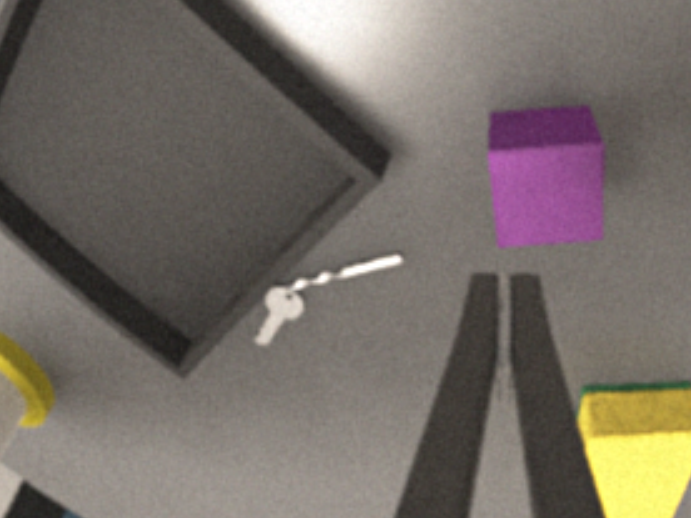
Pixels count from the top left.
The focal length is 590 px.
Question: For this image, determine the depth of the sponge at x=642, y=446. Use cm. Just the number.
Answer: 26.1

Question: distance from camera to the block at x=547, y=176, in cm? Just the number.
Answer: 18.9

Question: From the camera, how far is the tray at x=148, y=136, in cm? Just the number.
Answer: 26.0

